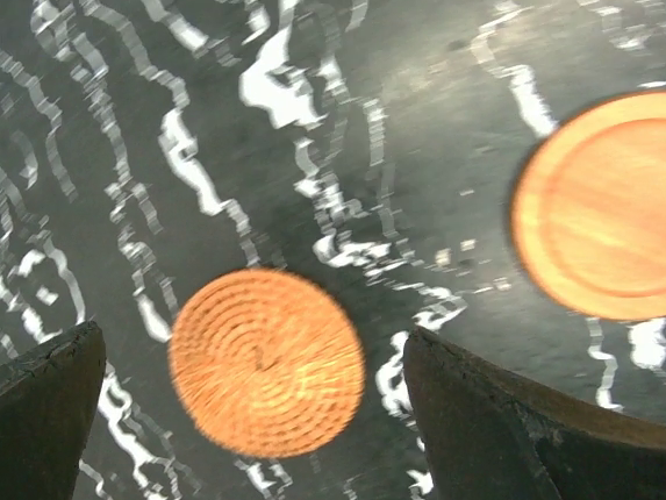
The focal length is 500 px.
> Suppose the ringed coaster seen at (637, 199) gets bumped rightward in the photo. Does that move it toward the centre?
no
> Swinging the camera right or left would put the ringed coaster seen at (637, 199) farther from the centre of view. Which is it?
left
